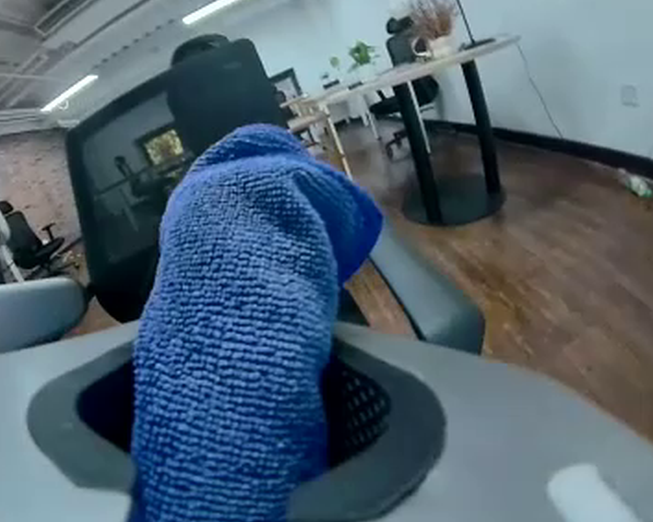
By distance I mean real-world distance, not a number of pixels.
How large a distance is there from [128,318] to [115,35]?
474.8 cm

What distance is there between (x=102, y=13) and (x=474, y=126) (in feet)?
12.897

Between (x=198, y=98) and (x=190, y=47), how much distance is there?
524 millimetres

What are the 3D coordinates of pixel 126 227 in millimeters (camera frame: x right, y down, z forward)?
(-375, -45, 441)

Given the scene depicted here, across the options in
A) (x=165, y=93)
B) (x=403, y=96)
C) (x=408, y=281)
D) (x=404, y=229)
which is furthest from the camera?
(x=404, y=229)

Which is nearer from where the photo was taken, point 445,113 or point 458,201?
point 458,201

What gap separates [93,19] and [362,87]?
315.8cm

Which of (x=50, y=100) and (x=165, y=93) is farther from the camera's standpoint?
(x=50, y=100)

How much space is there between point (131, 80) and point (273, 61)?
2.565m

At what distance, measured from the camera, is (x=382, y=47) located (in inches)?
104.67

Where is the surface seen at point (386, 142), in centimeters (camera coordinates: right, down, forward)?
(63.3, -111.0, 264.3)

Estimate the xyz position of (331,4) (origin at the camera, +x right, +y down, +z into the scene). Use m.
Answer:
(0.341, -3.572, 3.014)

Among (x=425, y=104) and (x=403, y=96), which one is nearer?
(x=403, y=96)

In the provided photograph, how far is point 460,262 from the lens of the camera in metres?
1.193

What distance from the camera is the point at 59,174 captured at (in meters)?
3.428

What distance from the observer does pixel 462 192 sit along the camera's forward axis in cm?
160.2

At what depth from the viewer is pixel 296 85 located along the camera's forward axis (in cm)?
431.1

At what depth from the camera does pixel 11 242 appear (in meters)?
1.827

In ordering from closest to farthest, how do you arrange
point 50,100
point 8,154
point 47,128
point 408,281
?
1. point 408,281
2. point 8,154
3. point 50,100
4. point 47,128

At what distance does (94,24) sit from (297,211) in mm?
3854

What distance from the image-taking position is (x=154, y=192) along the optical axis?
1.442 ft

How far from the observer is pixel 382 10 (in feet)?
7.235

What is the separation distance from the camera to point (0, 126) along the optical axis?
79.23 inches
